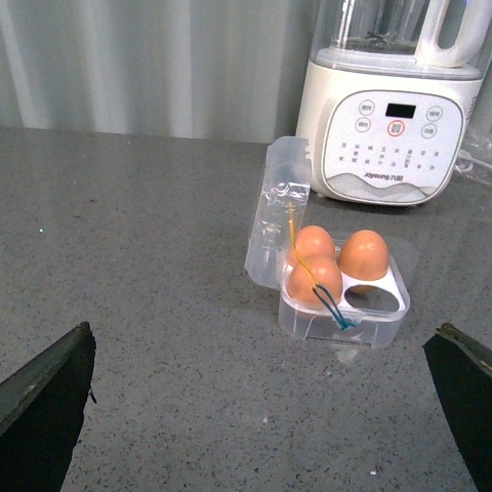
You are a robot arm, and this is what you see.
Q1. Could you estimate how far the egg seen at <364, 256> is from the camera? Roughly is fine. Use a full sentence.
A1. Relative to the camera, the egg seen at <364, 256> sits at a depth of 34 centimetres.

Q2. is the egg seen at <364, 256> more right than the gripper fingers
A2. Yep.

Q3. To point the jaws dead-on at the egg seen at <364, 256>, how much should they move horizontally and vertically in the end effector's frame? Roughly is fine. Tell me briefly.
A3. You'd move 11 centimetres to the right and 10 centimetres down.

